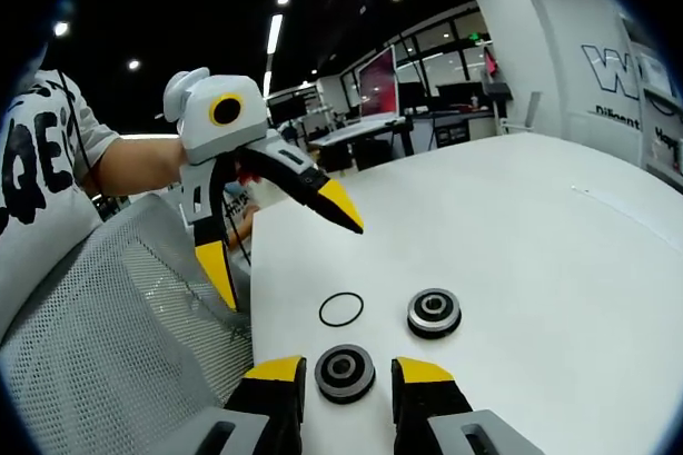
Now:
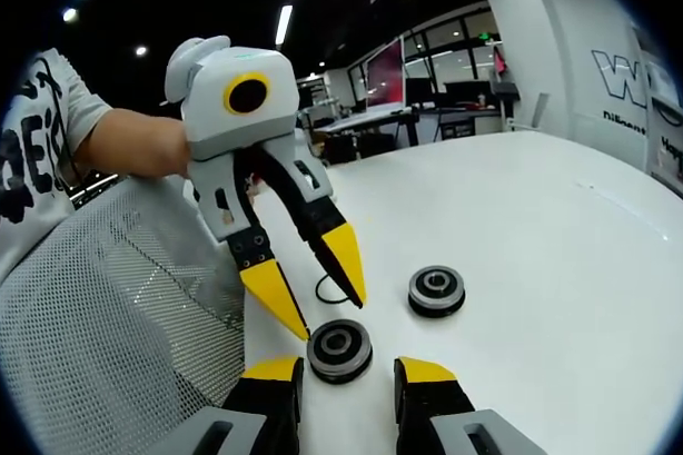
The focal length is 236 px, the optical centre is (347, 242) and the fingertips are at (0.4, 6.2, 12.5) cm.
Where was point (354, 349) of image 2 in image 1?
[358, 374]
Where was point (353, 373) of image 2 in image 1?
[357, 395]
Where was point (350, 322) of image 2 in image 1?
[354, 346]
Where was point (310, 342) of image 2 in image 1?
[318, 366]
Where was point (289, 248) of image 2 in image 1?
[292, 269]
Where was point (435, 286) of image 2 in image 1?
[432, 310]
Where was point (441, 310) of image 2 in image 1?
[438, 332]
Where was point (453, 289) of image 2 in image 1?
[449, 312]
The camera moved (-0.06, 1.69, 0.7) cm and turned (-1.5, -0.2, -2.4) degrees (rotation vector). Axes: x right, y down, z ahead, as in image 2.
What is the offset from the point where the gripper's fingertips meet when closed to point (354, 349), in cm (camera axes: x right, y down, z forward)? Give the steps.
Match in image 1: (358, 374)
Lens distortion: too large to triangulate
Depth ≈ 13.2 cm
Right of the camera ≈ 0.4 cm
Down from the camera ≈ 6.4 cm
From the fingertips = (right, down, depth) - fingertips = (0.4, 6.4, 13.2) - (0.4, 6.2, 12.5) = (0.0, 0.2, 0.7) cm
Between the fingers? maybe
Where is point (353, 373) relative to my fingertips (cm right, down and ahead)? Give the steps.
Match in image 1: (357, 395)
Lens distortion: too large to triangulate
Depth ≈ 12.5 cm
Right of the camera ≈ 0.3 cm
Down from the camera ≈ 7.8 cm
From the fingertips = (right, down, depth) - fingertips = (0.3, 7.8, 12.5) - (0.4, 6.2, 12.5) = (-0.1, 1.6, 0.0) cm
Between the fingers? maybe
